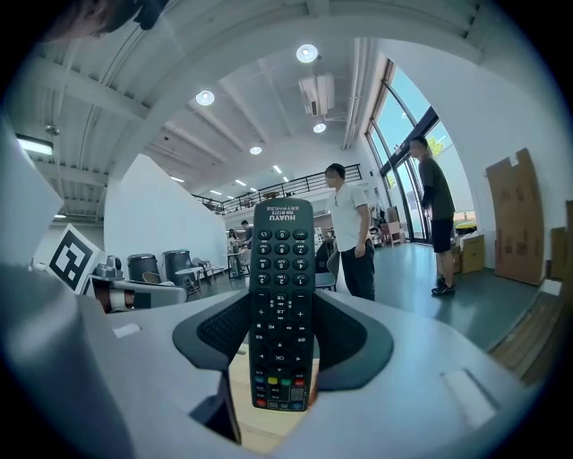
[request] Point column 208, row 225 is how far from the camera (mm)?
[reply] 4294 millimetres
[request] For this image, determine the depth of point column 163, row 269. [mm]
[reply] 2330 millimetres
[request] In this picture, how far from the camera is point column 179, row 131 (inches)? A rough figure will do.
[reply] 147 inches
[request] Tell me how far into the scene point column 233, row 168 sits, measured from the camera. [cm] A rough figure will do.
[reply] 651 centimetres
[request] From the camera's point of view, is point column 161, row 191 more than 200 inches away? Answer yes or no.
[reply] no
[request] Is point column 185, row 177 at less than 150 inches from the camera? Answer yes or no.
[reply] no
